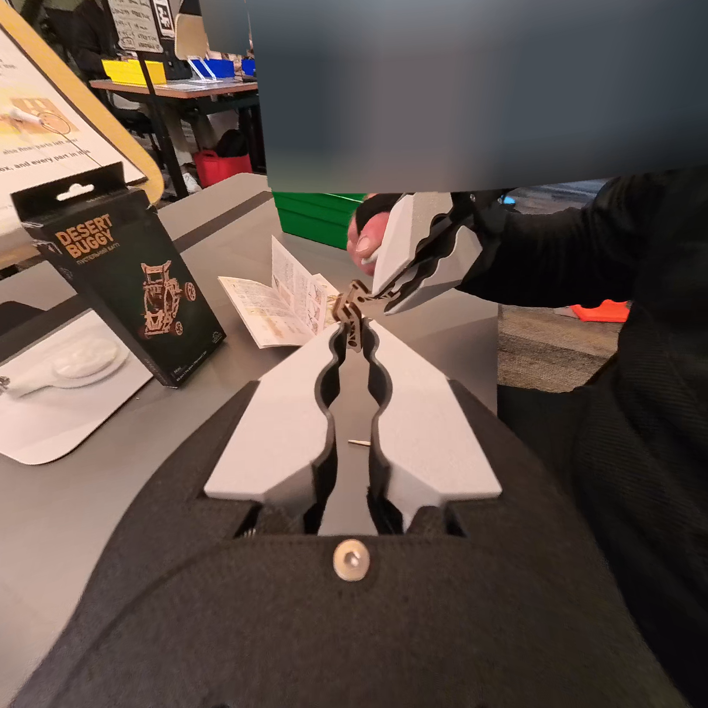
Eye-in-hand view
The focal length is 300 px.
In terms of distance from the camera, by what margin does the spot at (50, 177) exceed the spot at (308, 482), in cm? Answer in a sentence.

The gap is 19.4 cm.

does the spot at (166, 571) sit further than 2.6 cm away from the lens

Yes.

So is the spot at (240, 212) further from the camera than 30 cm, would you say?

Yes.

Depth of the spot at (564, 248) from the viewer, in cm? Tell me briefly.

About 33.2 cm.

